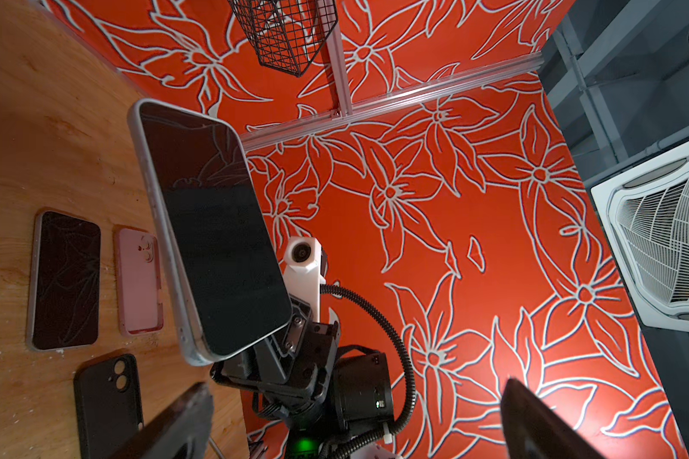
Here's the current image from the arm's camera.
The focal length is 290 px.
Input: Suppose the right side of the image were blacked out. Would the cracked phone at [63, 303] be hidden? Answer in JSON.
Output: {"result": "no"}
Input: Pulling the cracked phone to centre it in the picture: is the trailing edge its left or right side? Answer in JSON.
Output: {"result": "left"}
